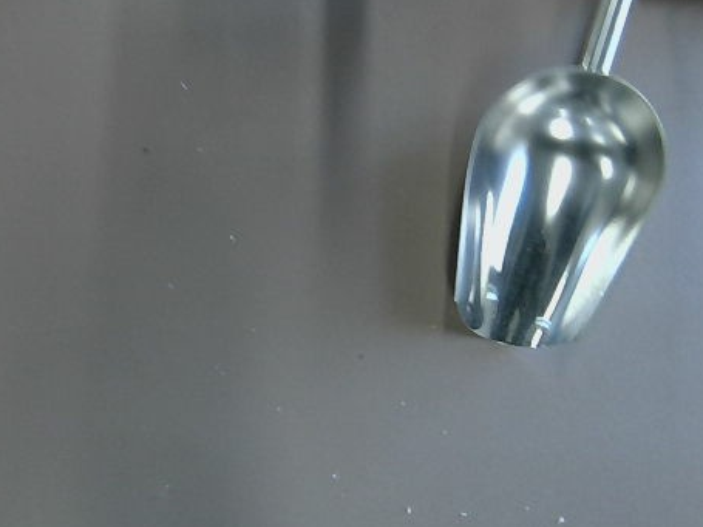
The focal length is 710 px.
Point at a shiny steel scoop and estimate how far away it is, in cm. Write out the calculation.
Pixel: (566, 166)
Edge pixels: (510, 91), (663, 165)
Size in pixels = sqrt((663 - 510)**2 + (165 - 91)**2) = 170 px
Physical size ~ 8.5 cm
Distance from the camera = focal length * physical size / size in pixels = 710 * 8.5 / 170 = 35.5 cm
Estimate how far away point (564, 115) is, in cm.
37.7
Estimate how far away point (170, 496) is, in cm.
38.0
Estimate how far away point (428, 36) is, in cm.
41.4
